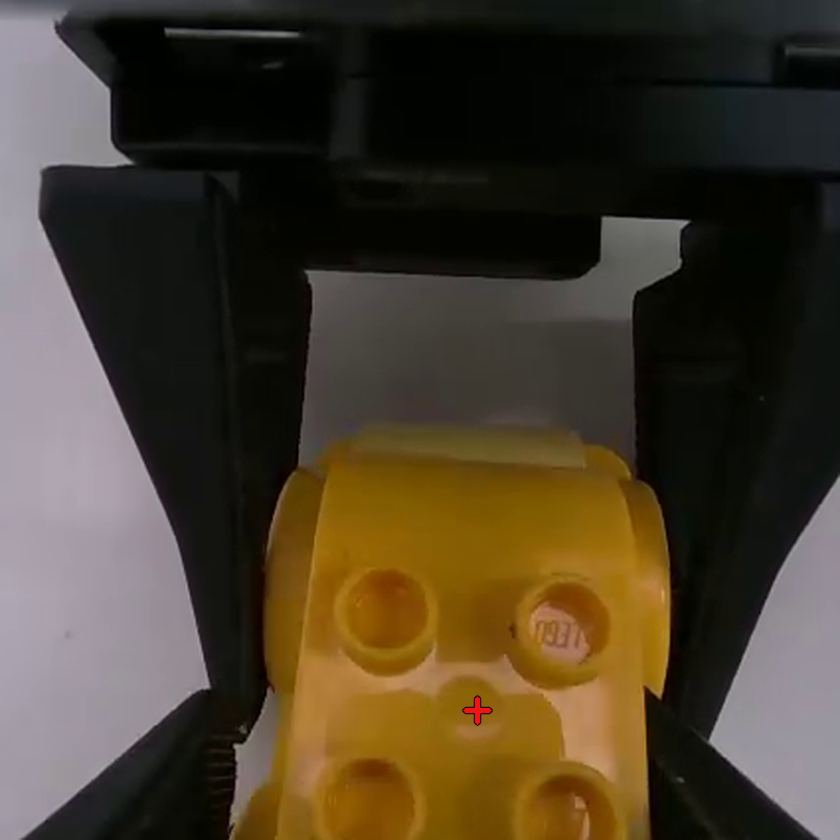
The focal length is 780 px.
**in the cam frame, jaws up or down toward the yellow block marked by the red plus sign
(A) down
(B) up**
B

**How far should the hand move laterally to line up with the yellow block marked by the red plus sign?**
6 millimetres right

